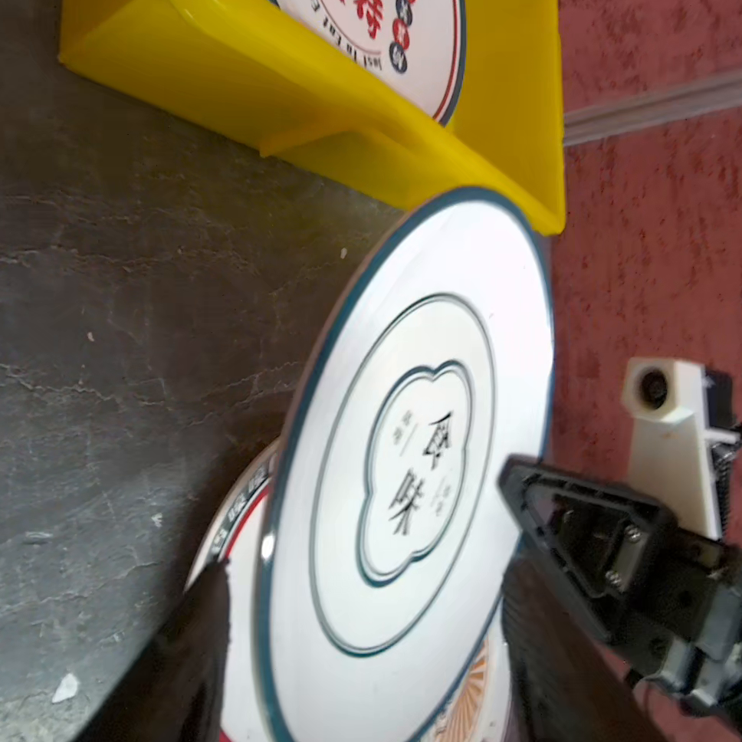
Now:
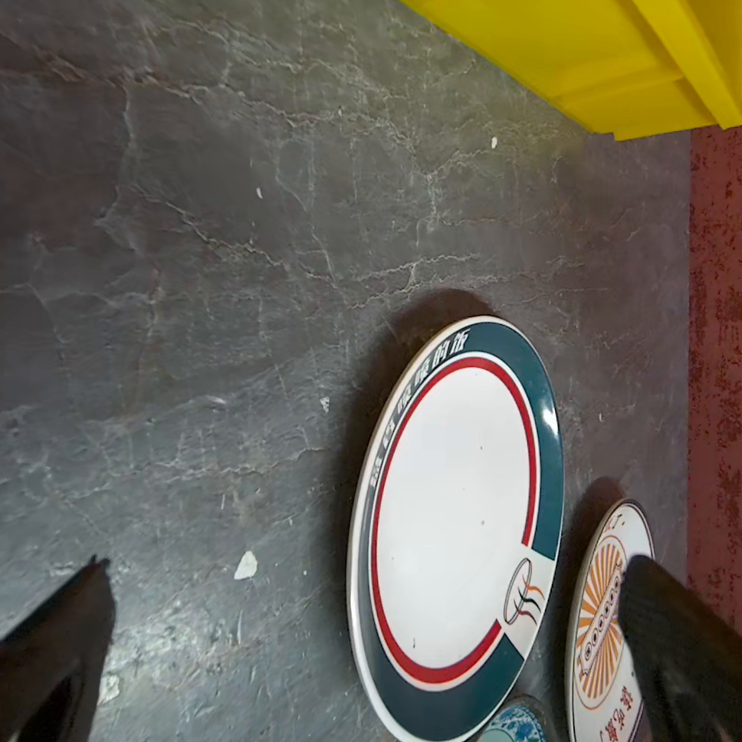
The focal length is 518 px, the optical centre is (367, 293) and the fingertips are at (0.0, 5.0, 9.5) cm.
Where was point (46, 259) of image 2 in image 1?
out of view
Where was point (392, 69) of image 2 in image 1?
[236, 205]
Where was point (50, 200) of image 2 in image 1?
out of view
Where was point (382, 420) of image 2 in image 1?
[212, 529]
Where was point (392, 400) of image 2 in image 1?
[223, 509]
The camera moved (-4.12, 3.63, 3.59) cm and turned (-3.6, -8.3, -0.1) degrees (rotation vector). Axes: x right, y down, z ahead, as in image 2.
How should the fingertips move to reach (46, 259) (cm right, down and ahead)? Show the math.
Match in image 1: out of view, so can't triangulate
Estimated depth ≈ 13.7 cm
Right of the camera = (x - centre x) × depth / focal length = (46 - 367) × 13.7 / 518 = -8.5 cm
Down from the camera = (y - centre y) × depth / focal length = (259 - 293) × 13.7 / 518 = -0.9 cm
From the fingertips = (right, down, depth) - fingertips = (-8.5, -0.9, 13.7) - (0.0, 5.0, 9.5) = (-8.5, -5.9, 4.2) cm
Between the fingers? no
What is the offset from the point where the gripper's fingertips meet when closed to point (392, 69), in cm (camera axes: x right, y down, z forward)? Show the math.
Match in image 1: (236, 205)
Lens distortion: small, but non-square pixels can throw off triangulation
Estimated depth ≈ 23.9 cm
Right of the camera ≈ 1.2 cm
Down from the camera ≈ -9.7 cm
From the fingertips = (right, down, depth) - fingertips = (1.2, -9.7, 23.9) - (0.0, 5.0, 9.5) = (1.2, -14.7, 14.4) cm
Between the fingers? no
